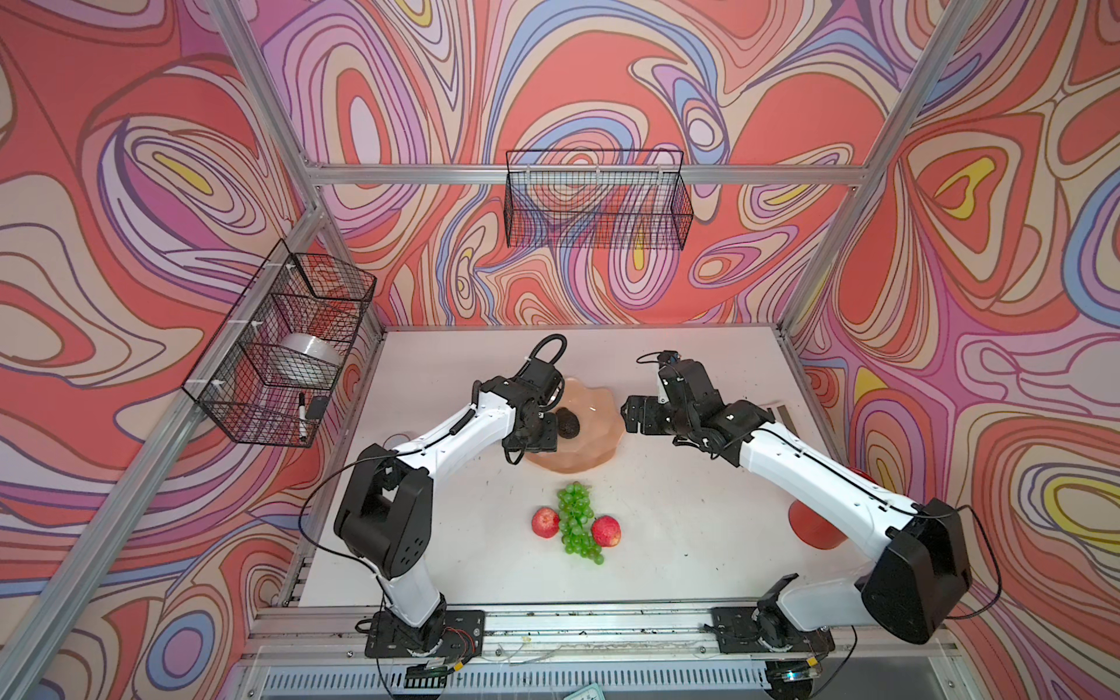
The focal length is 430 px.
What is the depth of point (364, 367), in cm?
119.4
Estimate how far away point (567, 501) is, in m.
0.852
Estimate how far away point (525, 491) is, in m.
0.922
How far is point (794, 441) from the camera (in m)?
0.537
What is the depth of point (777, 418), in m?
1.015
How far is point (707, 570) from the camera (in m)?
0.828
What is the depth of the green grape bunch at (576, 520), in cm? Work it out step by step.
Edges: (568, 483), (584, 556)
Actual size ≈ 13.9 cm
Size in the image = √((584 − 568)² + (556 − 483)²) = 75 px
Distance = focal length × actual size / size in the image = 430 × 13.9 / 75 = 79.7 cm
